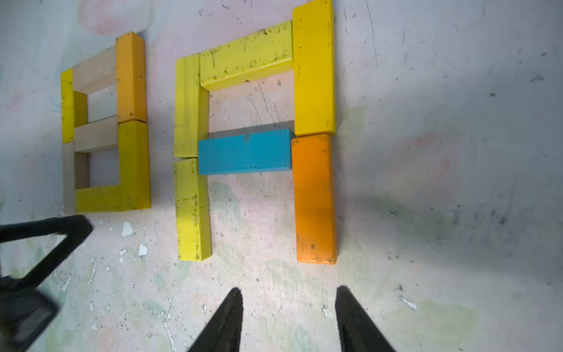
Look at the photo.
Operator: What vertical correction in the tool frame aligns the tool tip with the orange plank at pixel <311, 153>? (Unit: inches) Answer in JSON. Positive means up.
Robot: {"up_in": 1.6}
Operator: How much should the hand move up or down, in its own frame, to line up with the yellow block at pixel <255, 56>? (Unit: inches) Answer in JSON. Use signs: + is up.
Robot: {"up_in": 4.0}
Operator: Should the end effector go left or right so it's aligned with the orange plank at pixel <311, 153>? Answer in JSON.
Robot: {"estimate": "right"}
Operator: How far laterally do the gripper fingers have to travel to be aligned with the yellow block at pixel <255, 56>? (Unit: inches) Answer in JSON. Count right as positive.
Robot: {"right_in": -1.0}
